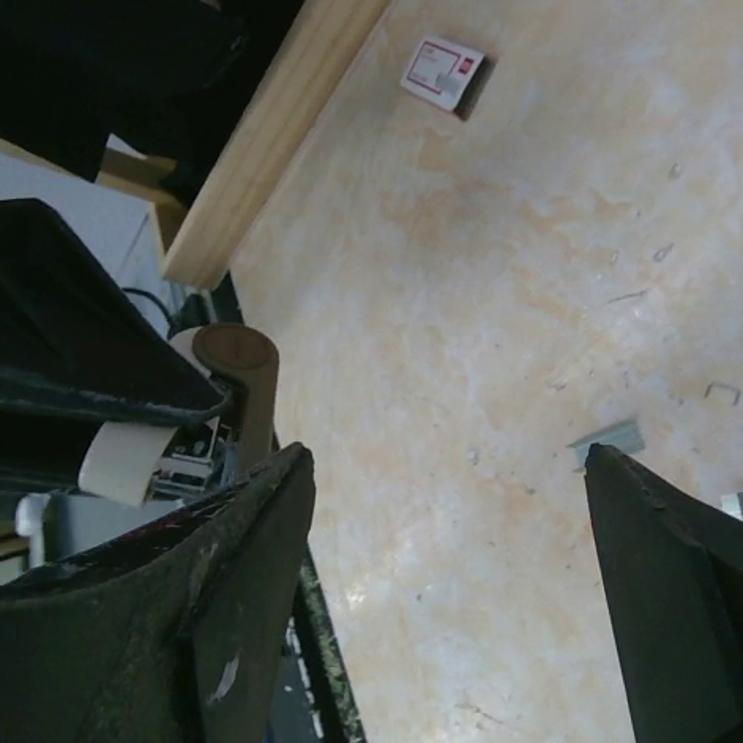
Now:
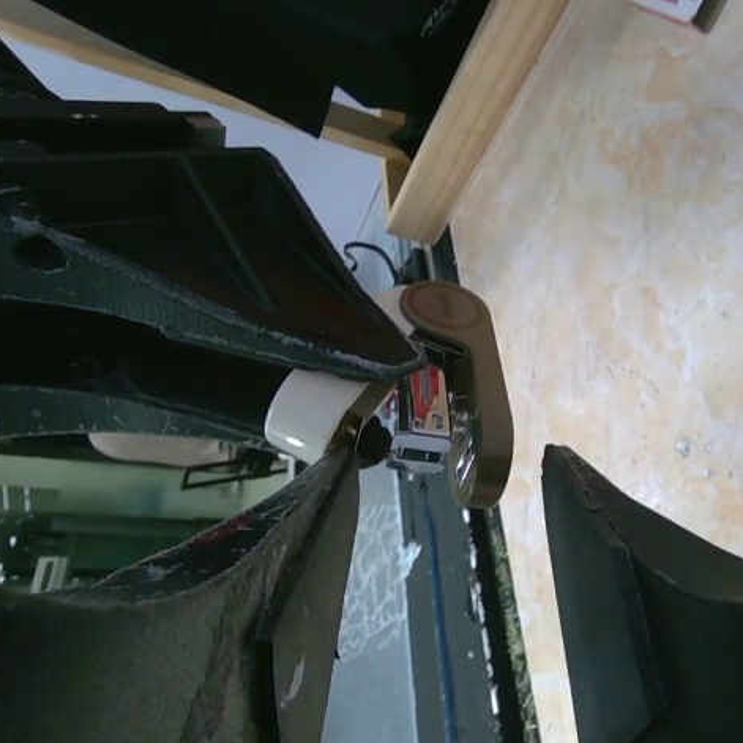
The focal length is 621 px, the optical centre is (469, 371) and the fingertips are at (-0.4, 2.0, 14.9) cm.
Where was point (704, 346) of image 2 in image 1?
[482, 372]
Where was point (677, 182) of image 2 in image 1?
[450, 239]
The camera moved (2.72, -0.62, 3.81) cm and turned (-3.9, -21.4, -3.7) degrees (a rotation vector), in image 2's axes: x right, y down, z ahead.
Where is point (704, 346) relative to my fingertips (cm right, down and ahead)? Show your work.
Same point in image 1: (482, 372)
Lens distortion: small
With the camera's turn undone = (482, 372) rotated by (3.9, 21.4, 3.7) degrees = (729, 336)
Parallax in x = 729 - 704 = 25 px
Pixels from centre = 729 - 469 = 260 px
Depth = (focal length × move right - pixels from centre × move ahead) / parallax = (621 × 2.72 - 260 × 3.81) / 25 = (1689.12 - 990.6) / 25 = 698.52 / 25 = 27.9 cm
Right of the camera = (x - centre x) × depth / focal length = (704 - 469) × 27.9 / 621 = 10.6 cm
Down from the camera = (y - centre y) × depth / focal length = (346 - 371) × 27.9 / 621 = -1.1 cm
Offset = (right, down, depth) - fingertips = (10.6, -1.1, 27.9) - (-0.4, 2.0, 14.9) = (11.0, -3.1, 13.0) cm
Is that point where the fingertips would close? no
